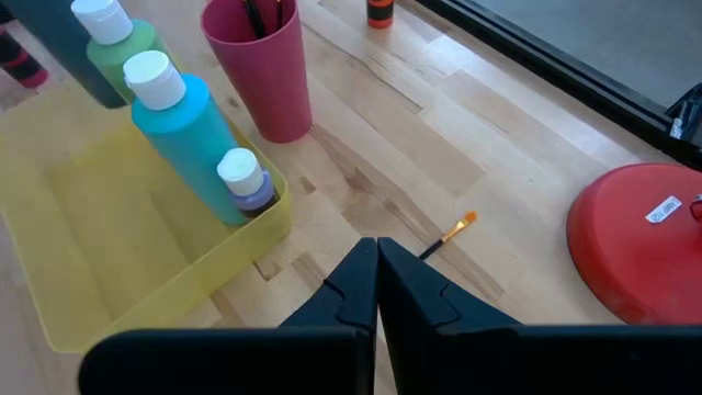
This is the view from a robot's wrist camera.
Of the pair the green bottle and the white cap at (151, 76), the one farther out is the green bottle.
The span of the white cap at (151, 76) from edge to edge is twenty-six millimetres.
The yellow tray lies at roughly three hundred twenty-three millimetres from the camera.
